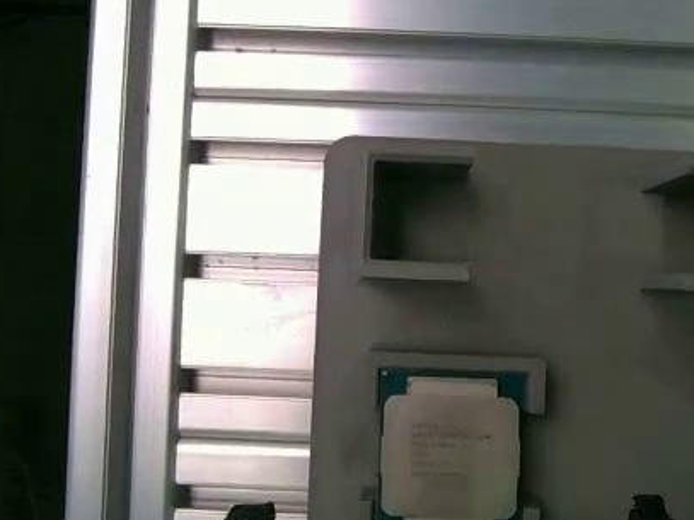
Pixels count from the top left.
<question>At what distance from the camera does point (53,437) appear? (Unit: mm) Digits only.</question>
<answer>1112</answer>
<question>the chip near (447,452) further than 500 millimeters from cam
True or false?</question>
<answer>false</answer>
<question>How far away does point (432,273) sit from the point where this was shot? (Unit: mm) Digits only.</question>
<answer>187</answer>
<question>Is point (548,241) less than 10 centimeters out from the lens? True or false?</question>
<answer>false</answer>
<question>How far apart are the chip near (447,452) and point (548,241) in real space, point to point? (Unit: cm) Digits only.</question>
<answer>7.7</answer>
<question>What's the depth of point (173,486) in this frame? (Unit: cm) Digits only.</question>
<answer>24.1</answer>
